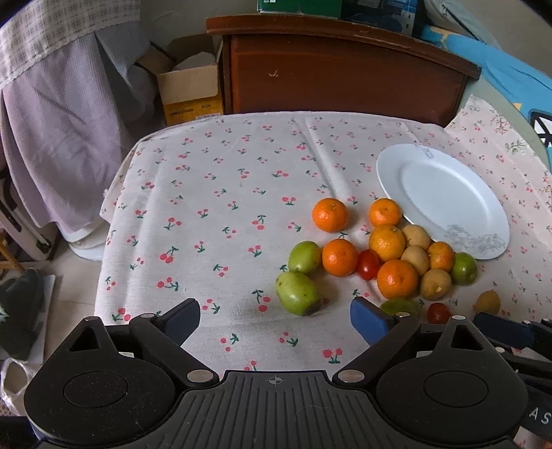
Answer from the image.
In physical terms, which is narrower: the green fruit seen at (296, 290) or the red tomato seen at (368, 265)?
red tomato
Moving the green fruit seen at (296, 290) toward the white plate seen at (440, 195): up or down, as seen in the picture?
up
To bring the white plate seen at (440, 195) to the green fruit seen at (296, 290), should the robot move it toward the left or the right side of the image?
left
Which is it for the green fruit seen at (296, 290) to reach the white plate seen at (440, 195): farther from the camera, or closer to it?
farther
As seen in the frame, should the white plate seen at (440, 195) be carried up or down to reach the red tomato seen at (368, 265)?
down
